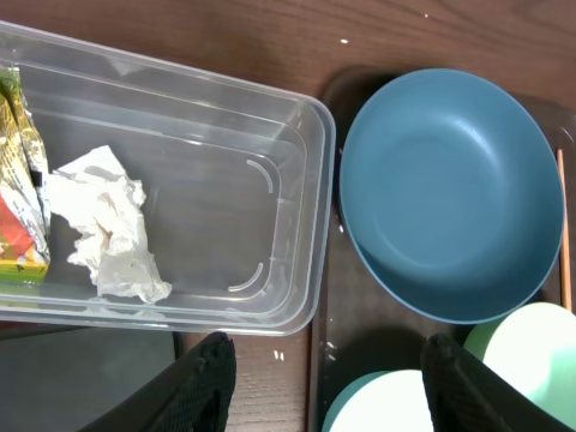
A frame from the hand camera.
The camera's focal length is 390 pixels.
estimated depth of the spot at (83, 336) ... 27 centimetres
deeper of the spot at (497, 257) and the spot at (508, 29) ... the spot at (508, 29)
camera range to the dish at (450, 193) ... 34 centimetres
